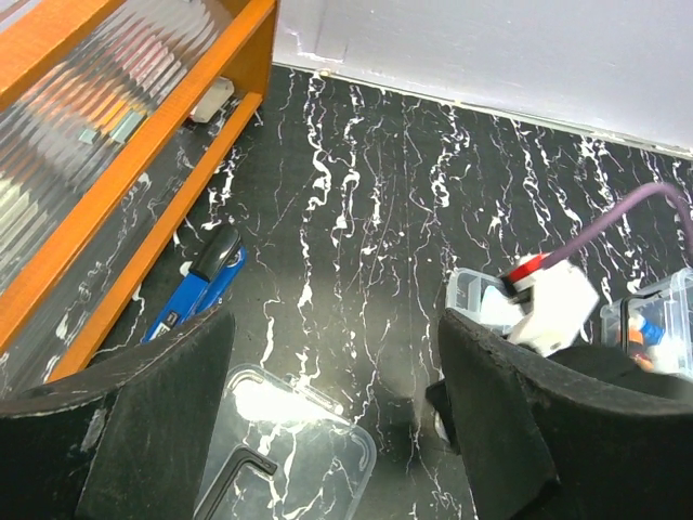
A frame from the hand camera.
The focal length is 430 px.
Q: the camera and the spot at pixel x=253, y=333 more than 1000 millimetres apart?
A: nope
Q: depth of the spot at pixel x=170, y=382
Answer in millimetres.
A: The camera is 96 millimetres from the spot at pixel x=170, y=382.
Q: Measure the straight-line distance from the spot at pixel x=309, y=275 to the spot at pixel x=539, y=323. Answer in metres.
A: 0.276 metres
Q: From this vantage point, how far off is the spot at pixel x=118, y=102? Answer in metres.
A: I'd say 0.342 metres.
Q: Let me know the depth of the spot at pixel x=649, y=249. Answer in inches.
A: That's 25.5 inches.
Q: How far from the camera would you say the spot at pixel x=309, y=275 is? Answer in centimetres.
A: The depth is 49.1 centimetres.
